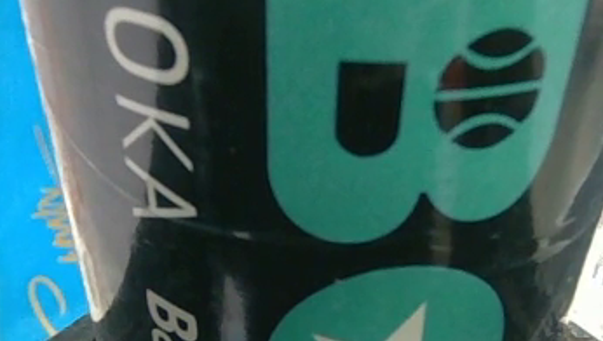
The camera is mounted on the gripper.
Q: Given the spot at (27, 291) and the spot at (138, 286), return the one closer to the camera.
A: The spot at (138, 286).
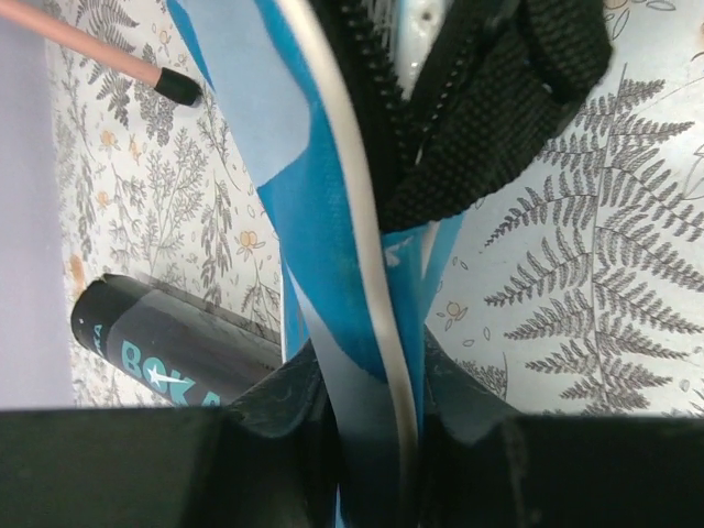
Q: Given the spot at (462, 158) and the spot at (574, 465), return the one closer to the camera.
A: The spot at (574, 465).
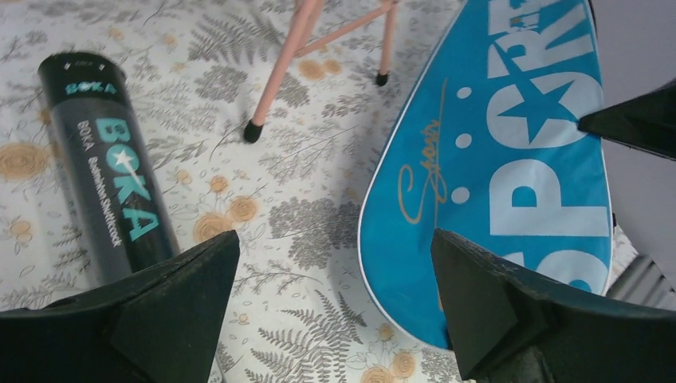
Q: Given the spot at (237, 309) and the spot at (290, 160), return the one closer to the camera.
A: The spot at (237, 309).
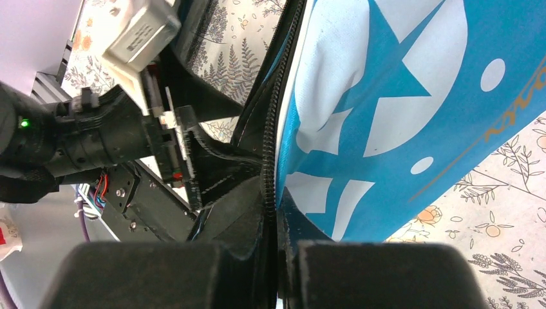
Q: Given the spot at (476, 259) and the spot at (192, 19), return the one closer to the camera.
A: The spot at (476, 259).
